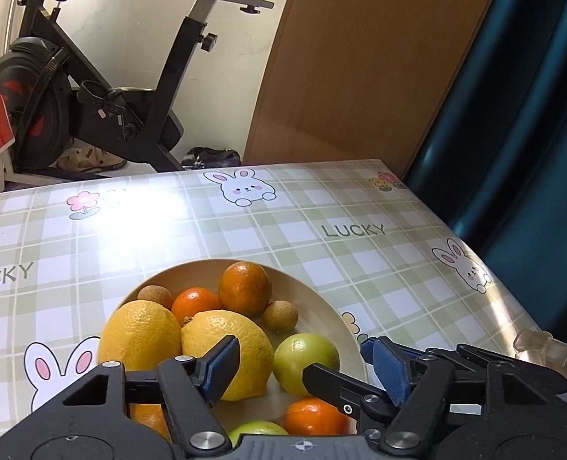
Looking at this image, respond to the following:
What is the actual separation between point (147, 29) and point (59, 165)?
1.966 ft

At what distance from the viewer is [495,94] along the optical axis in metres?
0.44

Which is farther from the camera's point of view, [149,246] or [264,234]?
[264,234]

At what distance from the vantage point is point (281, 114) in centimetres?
56.8

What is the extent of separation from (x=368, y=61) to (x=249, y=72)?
2.279 feet

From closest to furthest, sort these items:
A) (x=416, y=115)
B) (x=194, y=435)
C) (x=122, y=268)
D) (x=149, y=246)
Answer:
(x=194, y=435) → (x=122, y=268) → (x=149, y=246) → (x=416, y=115)

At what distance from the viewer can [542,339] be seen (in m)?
0.28

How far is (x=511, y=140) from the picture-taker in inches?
17.00

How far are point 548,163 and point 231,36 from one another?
100.3cm

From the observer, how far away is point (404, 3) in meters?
0.41

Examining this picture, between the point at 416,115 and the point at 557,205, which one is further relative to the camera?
the point at 416,115

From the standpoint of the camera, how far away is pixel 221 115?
118.1 centimetres

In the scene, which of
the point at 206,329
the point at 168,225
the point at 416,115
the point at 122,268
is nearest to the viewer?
the point at 206,329

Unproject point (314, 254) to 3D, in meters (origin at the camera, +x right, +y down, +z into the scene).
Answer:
(0.033, 0.026, 0.350)

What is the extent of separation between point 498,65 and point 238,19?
0.84 meters

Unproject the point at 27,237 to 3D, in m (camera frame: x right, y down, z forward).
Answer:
(-0.267, 0.000, 0.270)

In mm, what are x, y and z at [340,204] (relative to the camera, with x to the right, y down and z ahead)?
(75, -35, 438)

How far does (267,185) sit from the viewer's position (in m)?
0.43

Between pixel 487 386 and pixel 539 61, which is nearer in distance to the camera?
pixel 487 386

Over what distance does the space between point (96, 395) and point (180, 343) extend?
0.12 m

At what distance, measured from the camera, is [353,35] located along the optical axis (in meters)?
0.46

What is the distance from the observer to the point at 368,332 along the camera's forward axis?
0.29m
